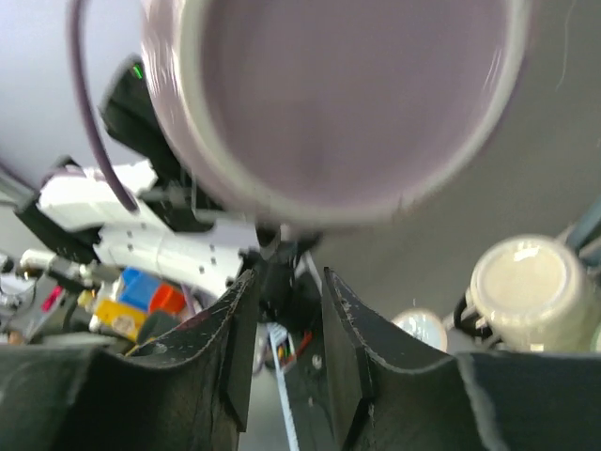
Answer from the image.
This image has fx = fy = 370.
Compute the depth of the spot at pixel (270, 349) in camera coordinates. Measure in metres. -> about 0.605 m
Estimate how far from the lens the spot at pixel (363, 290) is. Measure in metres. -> about 0.533 m
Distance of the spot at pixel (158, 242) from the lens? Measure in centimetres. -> about 49.1 cm
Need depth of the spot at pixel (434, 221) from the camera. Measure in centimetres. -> about 51.1 cm
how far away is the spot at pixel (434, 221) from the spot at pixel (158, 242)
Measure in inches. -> about 14.9 in
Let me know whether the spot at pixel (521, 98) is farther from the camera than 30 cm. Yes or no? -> yes
